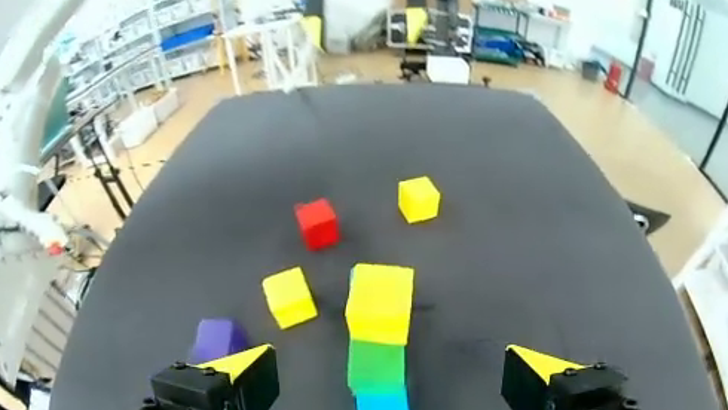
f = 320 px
(1) Measured lengthwise in real life, which is shorter, the green cube at pixel [378, 366] or the red cube at pixel [318, 220]?
Solution: green cube
(2) Hey, can you tell me whether the green cube at pixel [378, 366] is closer to the camera or farther from it than the red cube at pixel [318, 220]?
Solution: closer
(3) Say whether the red cube at pixel [318, 220] appears up or down from the yellow cube at pixel [288, 296] in the image.
Solution: up
